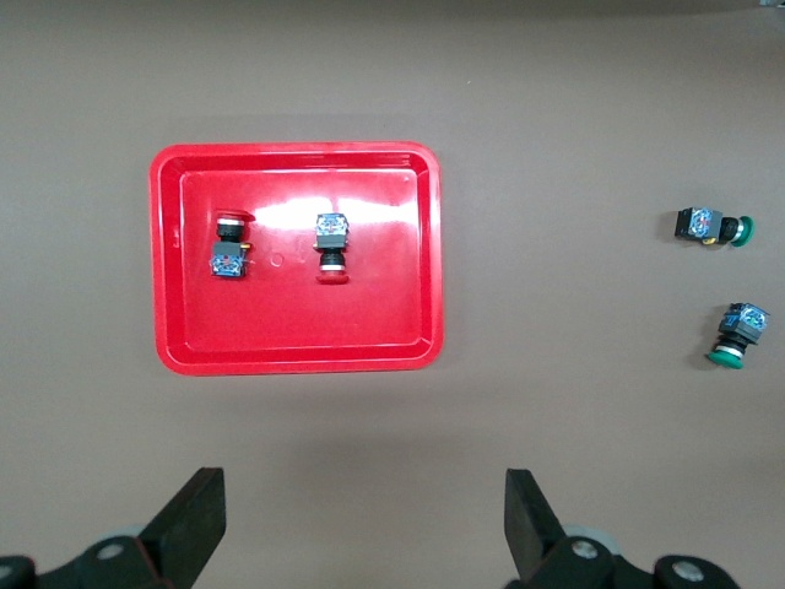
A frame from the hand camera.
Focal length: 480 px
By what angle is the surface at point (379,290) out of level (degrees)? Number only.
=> 0
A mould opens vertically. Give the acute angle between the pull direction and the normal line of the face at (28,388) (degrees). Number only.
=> 0
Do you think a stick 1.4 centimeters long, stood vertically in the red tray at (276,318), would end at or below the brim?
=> Yes
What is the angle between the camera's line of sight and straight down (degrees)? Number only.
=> 3
